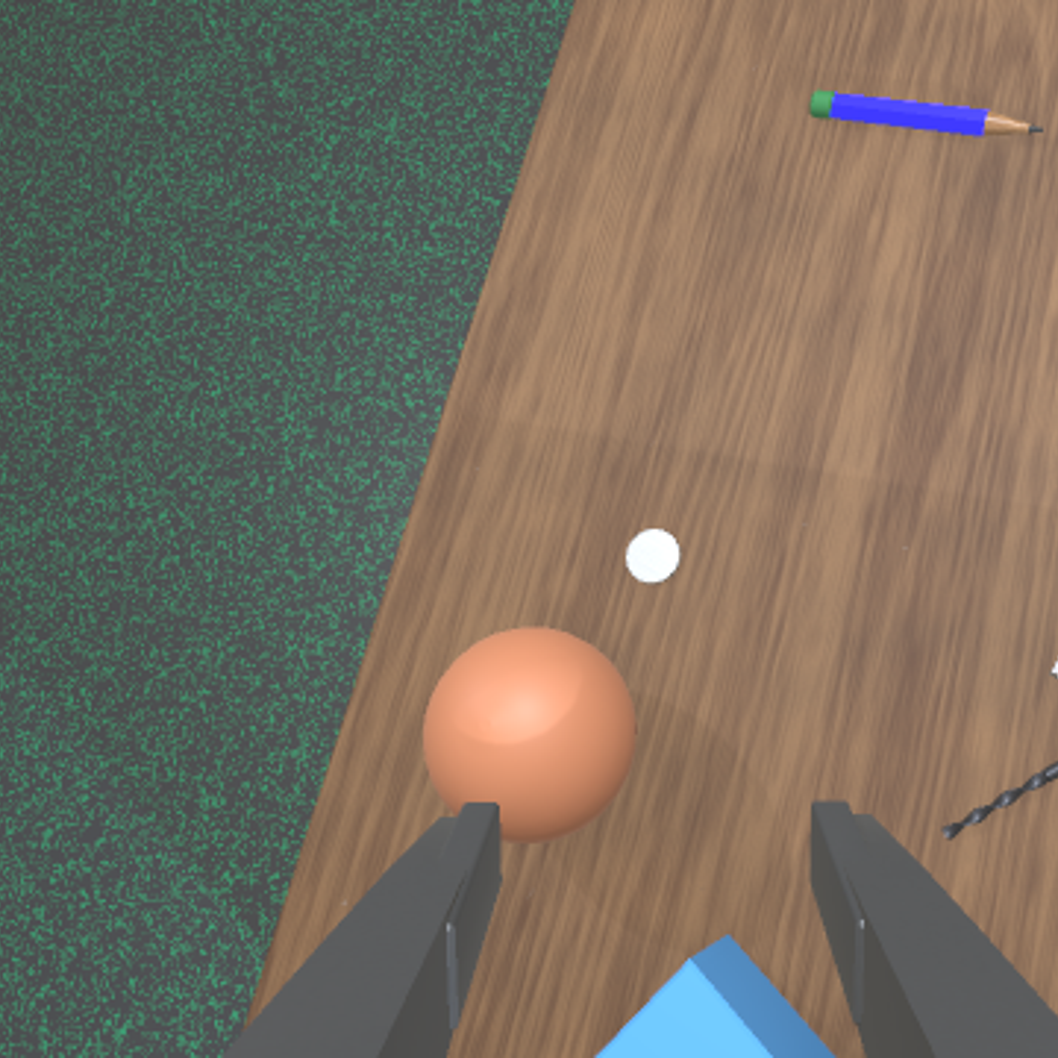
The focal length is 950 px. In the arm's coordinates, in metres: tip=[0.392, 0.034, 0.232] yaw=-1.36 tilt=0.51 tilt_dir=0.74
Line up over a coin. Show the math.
Coin: at (653, 556)
Going straight down, the gripper lands at: (821, 818)
Gap right in the picture ≈ -0.055 m
Gap up in the picture ≈ 0.089 m
Picture right, in the arm's axes = (cos(yaw), sin(yaw)) = (cos(-1.36), sin(-1.36)) = (0.209, -0.978)
Picture up, in the arm's axes = (-sin(yaw), cos(yaw)) = (0.978, 0.209)
Move = gap right × picture right + gap up × picture up = -0.055 × (0.209, -0.978) + 0.089 × (0.978, 0.209) = (0.076, 0.072) m
Goal = tip + move = (0.392, 0.034) + (0.076, 0.072) = (0.468, 0.106) m
Distance to move = √(0.076² + 0.072²) = 0.105 m
Already lined up (within 0.02 m)? 0.105 ≥ 0.02, so no
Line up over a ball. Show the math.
Ball: at (530, 733)
Going straight down, the gripper lands at: (821, 818)
Gap right in the picture ≈ -0.073 m
Gap up in the picture ≈ 0.025 m
Picture right, in the arm's axes = (cos(yaw), sin(yaw)) = (cos(-1.36), sin(-1.36)) = (0.209, -0.978)
Picture up, in the arm's axes = (-sin(yaw), cos(yaw)) = (0.978, 0.209)
Move = gap right × picture right + gap up × picture up = -0.073 × (0.209, -0.978) + 0.025 × (0.978, 0.209) = (0.009, 0.077) m
Goal = tip + move = (0.392, 0.034) + (0.009, 0.077) = (0.401, 0.111) m
Distance to move = √(0.009² + 0.077²) = 0.078 m
Already lined up (within 0.02 m)? 0.078 ≥ 0.02, so no
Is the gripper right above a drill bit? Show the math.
Drill bit: at (1044, 777)
Going straight down, the gripper lands at: (821, 818)
Gap right in the picture ≈ 0.068 m
Gap up in the picture ≈ 0.011 m
Picture right, in the arm's axes = (cos(yaw), sin(yaw)) = (cos(-1.36), sin(-1.36)) = (0.209, -0.978)
Picture up, in the arm's axes = (-sin(yaw), cos(yaw)) = (0.978, 0.209)
Move = gap right × picture right + gap up × picture up = 0.068 × (0.209, -0.978) + 0.011 × (0.978, 0.209) = (0.025, -0.064) m
Goal = tip + move = (0.392, 0.034) + (0.025, -0.064) = (0.417, -0.030) m
Distance to move = √(0.025² + (-0.064)²) = 0.069 m
Lined up (within 0.02 m)? 0.069 ≥ 0.02, so no
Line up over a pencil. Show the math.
Pencil: at (915, 116)
Going straight down, the gripper lands at: (821, 818)
Gap right in the picture ≈ 0.049 m
Gap up in the picture ≈ 0.249 m
Picture right, in the arm's axes = (cos(yaw), sin(yaw)) = (cos(-1.36), sin(-1.36)) = (0.209, -0.978)
Picture up, in the arm's axes = (-sin(yaw), cos(yaw)) = (0.978, 0.209)
Move = gap right × picture right + gap up × picture up = 0.049 × (0.209, -0.978) + 0.249 × (0.978, 0.209) = (0.254, 0.004) m
Goal = tip + move = (0.392, 0.034) + (0.254, 0.004) = (0.646, 0.038) m
Distance to move = √(0.254² + 0.004²) = 0.254 m
Already lined up (within 0.02 m)? 0.254 ≥ 0.02, so no
